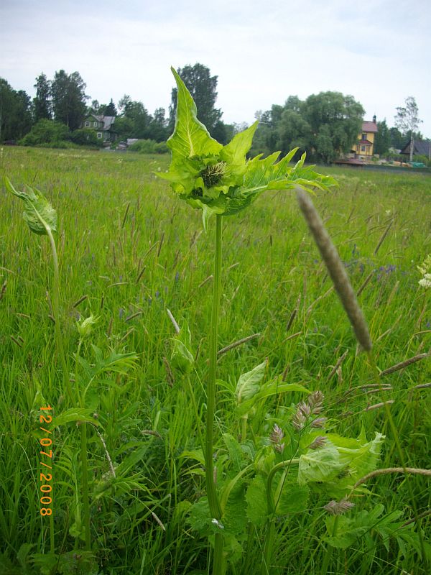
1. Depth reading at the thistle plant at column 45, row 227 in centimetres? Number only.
81
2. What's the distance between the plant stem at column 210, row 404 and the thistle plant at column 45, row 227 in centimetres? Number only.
37
